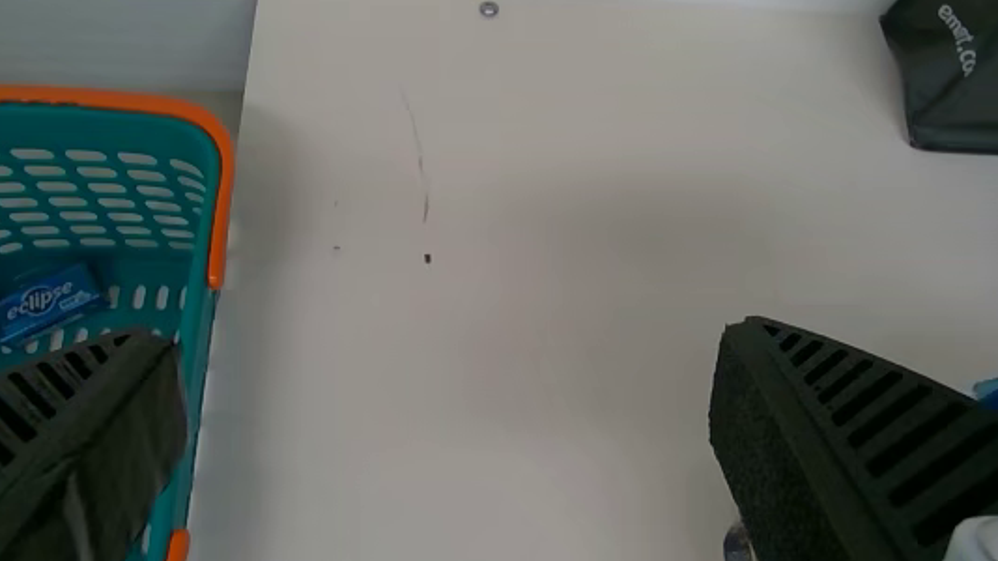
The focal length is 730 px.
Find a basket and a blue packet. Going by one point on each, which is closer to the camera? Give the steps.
Basket: at (23, 178), depth ≈ 49.2 cm
Blue packet: at (53, 300), depth ≈ 55.3 cm
Comparison: 49.2 < 55.3
Answer: basket
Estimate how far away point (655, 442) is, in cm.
44.0
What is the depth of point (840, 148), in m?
0.552
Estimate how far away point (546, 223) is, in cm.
49.1
